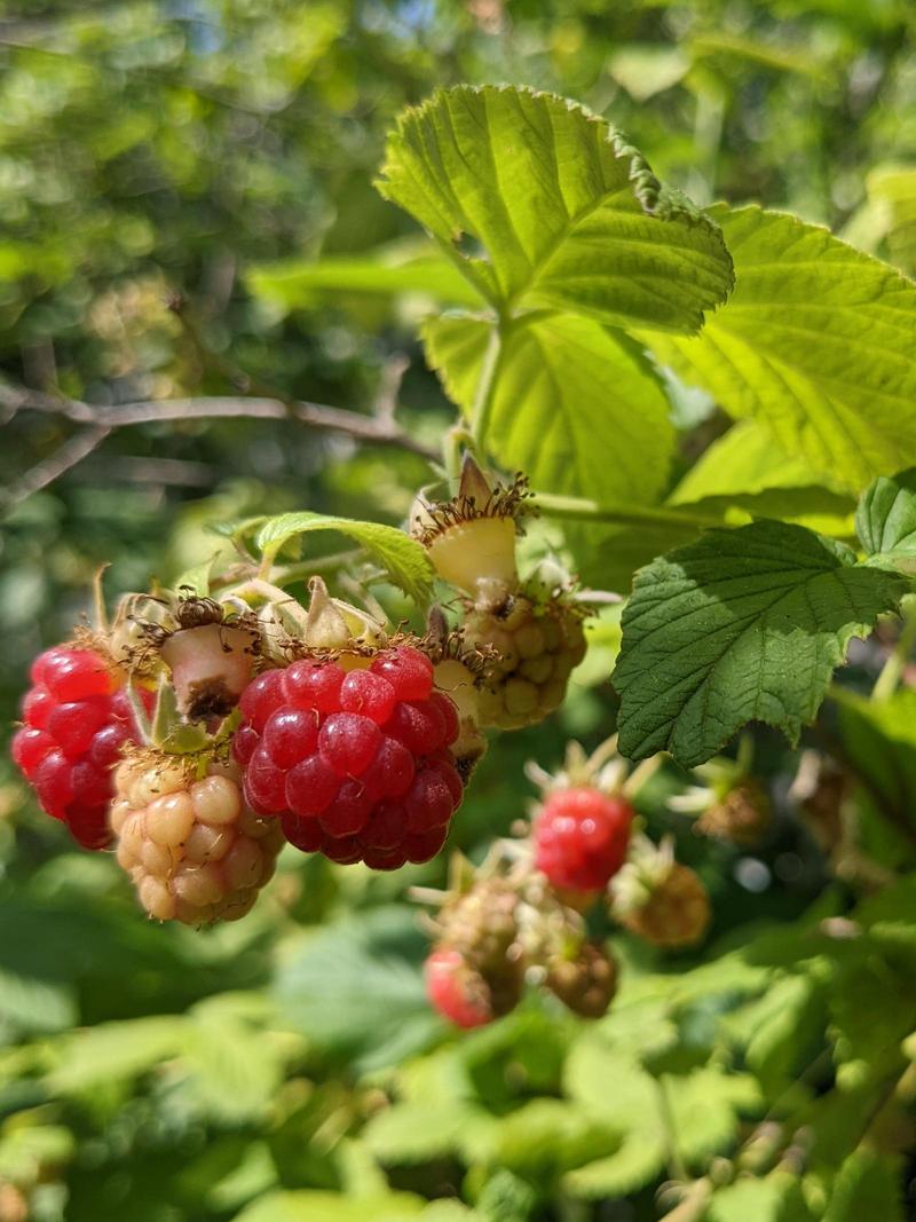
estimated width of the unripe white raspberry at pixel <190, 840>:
0.6 in.
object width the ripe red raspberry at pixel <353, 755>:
0.7 in.
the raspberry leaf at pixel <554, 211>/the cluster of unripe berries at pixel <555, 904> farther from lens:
The cluster of unripe berries.
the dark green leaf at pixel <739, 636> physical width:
0.9 in.
